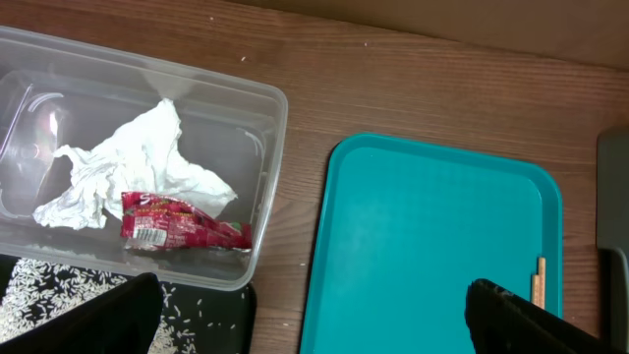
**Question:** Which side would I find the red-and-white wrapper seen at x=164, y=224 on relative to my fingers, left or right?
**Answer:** Left.

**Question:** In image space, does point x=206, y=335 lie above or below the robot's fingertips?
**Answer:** Below.

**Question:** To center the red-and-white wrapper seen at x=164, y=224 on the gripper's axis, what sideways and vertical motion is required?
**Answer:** Left 6.1 in, then down 4.5 in.

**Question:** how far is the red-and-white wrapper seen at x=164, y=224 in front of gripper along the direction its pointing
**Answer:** About 7.9 in.

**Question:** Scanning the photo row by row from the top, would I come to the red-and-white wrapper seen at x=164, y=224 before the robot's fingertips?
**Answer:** Yes.

